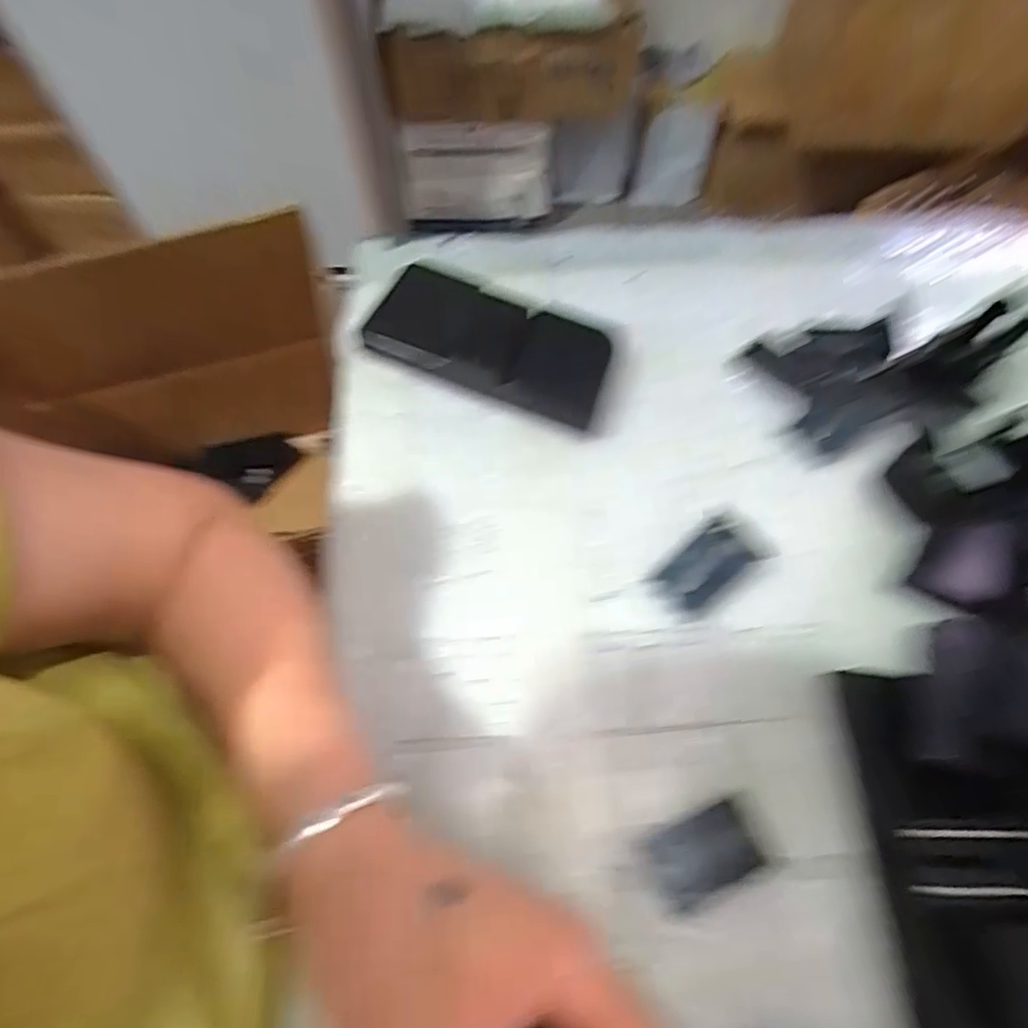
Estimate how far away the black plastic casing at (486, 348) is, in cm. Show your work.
Endpoints: (378, 303), (604, 388)
Real span ≈ 15.6 cm
Apparent span = √((604 − 378)² + (388 − 303)²) = 241 px
Focal length ≈ 610 px
Depth = focal length × real span / apparent span = 610 × 15.6 / 241 = 39.5 cm
